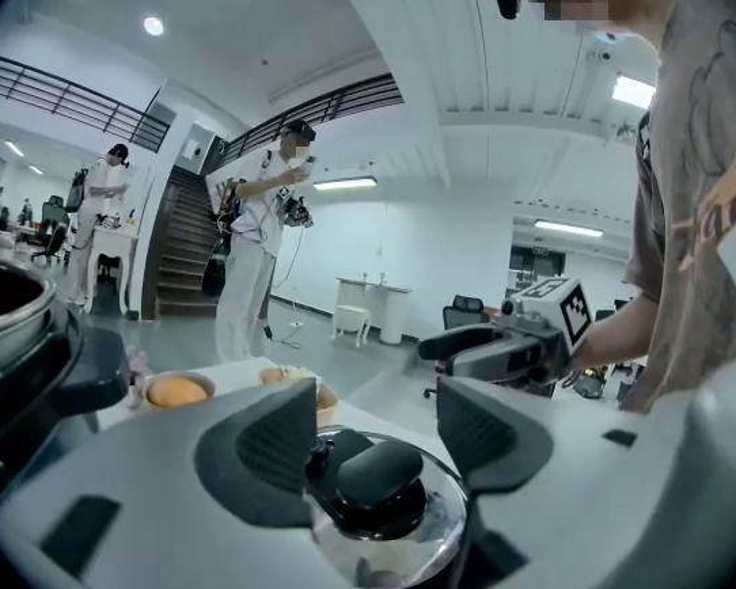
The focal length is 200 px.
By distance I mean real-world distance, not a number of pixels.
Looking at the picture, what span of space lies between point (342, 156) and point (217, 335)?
296.5 cm

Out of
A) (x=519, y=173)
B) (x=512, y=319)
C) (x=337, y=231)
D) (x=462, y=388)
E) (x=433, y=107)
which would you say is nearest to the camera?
(x=462, y=388)

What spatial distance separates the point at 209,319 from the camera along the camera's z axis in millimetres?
2059

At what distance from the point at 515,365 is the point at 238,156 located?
5709mm

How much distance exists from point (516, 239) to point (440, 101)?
330.7 cm

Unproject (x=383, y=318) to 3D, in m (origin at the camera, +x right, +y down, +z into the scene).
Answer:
(0.209, 0.324, 2.748)

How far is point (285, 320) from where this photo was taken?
9.406 ft

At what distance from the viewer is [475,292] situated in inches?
102.12

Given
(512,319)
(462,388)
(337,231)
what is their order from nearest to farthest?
(462,388)
(512,319)
(337,231)

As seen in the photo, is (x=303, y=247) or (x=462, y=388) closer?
(x=462, y=388)

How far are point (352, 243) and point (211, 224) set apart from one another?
2779 mm

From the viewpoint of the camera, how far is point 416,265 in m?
2.964

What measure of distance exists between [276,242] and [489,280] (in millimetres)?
2608

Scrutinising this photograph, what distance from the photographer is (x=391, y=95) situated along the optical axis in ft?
6.422

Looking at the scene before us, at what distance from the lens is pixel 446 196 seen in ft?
9.123

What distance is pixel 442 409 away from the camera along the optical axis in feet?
0.296

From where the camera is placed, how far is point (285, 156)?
1021 millimetres

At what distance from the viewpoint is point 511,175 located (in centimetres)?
220.1

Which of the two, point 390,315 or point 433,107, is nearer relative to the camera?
point 433,107

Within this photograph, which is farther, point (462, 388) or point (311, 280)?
point (311, 280)

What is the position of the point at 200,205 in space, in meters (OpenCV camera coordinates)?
(-3.510, -1.781, 3.362)

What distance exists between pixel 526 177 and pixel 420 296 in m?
2.313

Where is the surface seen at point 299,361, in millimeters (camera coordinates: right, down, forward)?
(-598, 590, 1714)
